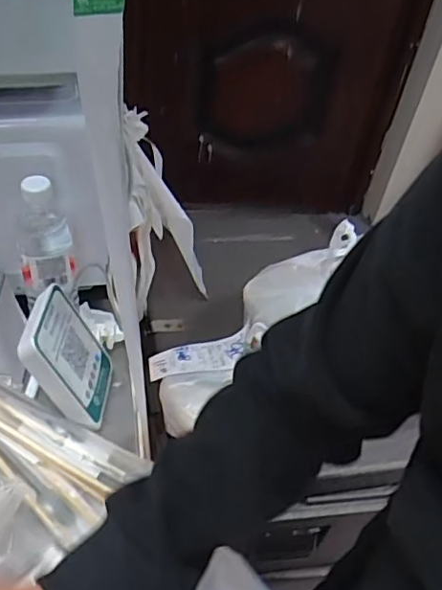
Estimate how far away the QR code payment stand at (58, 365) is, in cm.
62.5
